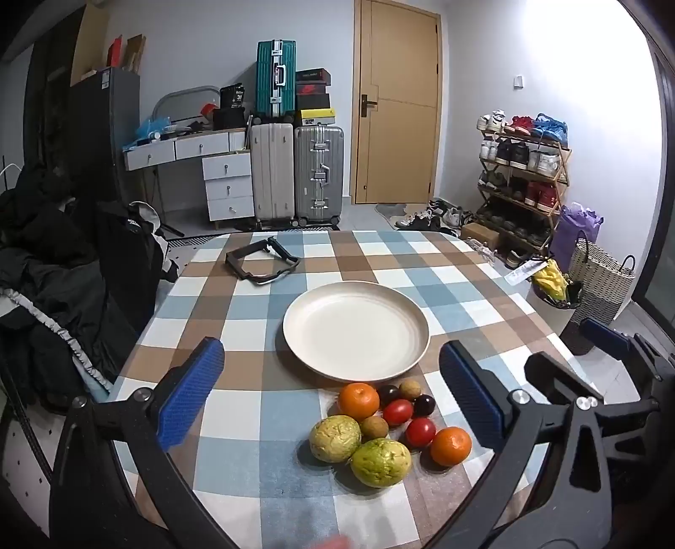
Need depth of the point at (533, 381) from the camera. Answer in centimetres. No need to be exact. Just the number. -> 10
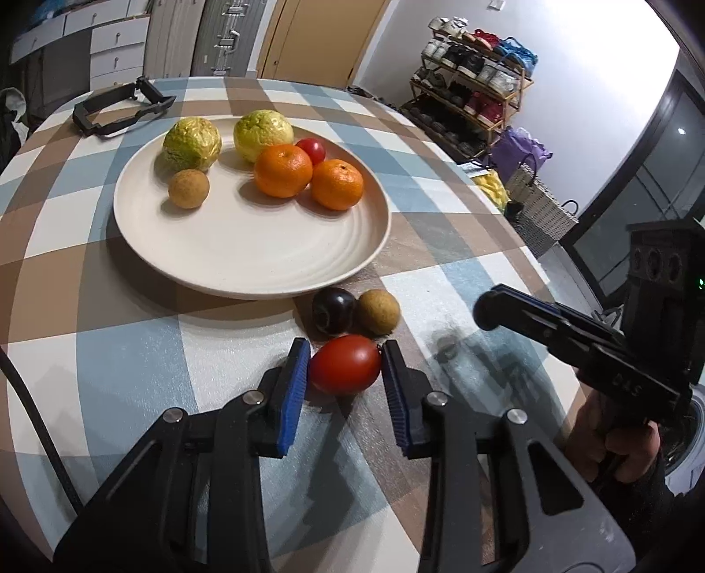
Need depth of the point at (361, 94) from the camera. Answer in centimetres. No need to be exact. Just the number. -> 190
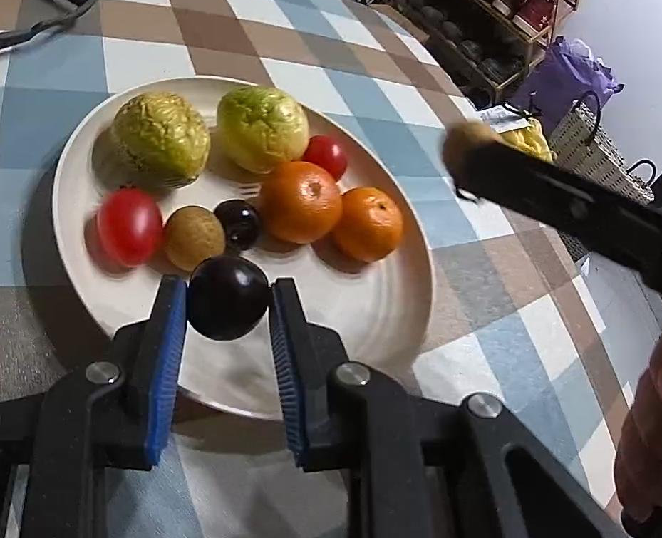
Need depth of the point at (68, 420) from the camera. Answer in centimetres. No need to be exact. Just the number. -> 6
